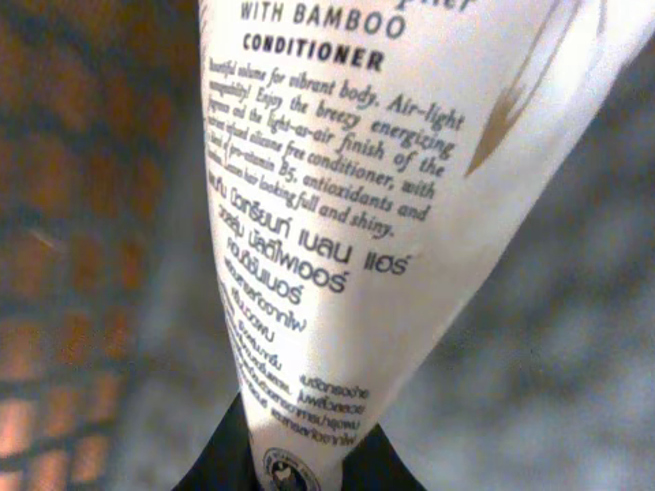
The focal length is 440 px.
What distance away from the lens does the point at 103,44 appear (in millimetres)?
176

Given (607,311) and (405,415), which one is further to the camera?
(405,415)

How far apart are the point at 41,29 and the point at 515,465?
0.249 meters

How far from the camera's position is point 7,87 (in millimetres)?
152

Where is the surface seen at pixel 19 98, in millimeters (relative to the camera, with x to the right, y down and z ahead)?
(-114, -54, 157)

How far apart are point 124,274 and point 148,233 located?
0.077 feet

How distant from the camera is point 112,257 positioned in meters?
0.207

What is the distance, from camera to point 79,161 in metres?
0.181

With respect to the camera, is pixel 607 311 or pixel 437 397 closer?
pixel 607 311

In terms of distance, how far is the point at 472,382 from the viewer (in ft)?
0.616

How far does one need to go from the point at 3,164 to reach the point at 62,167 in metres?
0.022

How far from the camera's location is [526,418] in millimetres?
180

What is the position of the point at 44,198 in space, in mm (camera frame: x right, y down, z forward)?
(-115, -19, 173)

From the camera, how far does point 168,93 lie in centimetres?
20.8

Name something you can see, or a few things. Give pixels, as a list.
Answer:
- white tube (344,205)

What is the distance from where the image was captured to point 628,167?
16.6 cm

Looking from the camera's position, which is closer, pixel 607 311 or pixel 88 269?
pixel 607 311

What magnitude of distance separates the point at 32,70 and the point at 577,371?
0.771ft
